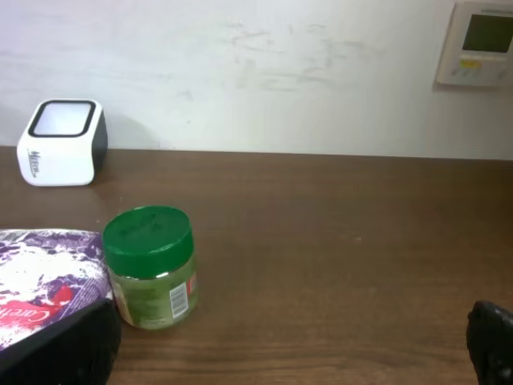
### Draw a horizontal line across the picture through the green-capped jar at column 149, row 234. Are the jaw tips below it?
Yes

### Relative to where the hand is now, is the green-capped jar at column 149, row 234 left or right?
left

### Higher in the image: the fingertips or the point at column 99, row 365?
The fingertips

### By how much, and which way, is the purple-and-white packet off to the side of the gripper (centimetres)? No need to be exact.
19 to the left

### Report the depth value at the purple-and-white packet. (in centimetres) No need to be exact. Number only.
25

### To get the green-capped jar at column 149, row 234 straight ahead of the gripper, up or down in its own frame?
down

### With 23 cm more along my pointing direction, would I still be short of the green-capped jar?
No

